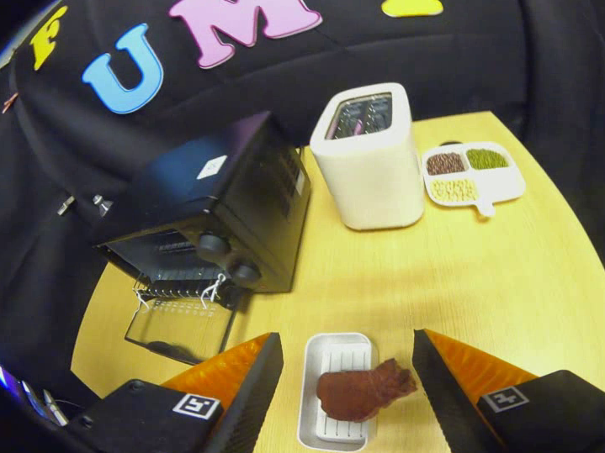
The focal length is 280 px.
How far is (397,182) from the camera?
306 mm

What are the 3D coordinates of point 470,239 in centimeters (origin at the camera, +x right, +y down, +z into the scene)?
(20.5, 1.8, 29.3)

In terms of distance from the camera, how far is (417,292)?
285 mm

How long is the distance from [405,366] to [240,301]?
0.778ft

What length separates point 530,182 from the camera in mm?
292

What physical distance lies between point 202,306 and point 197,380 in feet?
1.207

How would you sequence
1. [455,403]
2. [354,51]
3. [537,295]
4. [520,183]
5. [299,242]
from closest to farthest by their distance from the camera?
[455,403]
[537,295]
[520,183]
[299,242]
[354,51]

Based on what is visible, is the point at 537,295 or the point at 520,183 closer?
the point at 537,295

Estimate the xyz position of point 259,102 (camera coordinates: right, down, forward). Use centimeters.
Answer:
(-13.1, -39.5, 69.3)

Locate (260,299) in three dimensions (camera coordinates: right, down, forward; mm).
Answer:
(-63, 121, 386)

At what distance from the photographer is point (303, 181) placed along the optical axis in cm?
46.7

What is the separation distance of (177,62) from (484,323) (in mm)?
937

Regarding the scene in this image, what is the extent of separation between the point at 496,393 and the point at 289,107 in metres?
0.786

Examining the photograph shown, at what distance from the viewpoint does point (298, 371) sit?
0.284 meters

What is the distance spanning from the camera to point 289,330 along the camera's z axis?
12.99 inches

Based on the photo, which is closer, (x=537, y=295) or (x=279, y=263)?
(x=537, y=295)

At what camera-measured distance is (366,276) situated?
0.332m

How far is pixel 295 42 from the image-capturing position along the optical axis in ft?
1.791

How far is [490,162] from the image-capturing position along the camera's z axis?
1.098 feet

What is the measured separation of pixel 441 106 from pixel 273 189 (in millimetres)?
599

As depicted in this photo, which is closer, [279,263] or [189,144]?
[279,263]

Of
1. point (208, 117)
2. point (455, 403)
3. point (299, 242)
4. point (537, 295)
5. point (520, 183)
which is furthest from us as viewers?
point (208, 117)

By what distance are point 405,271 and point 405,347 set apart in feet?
0.346
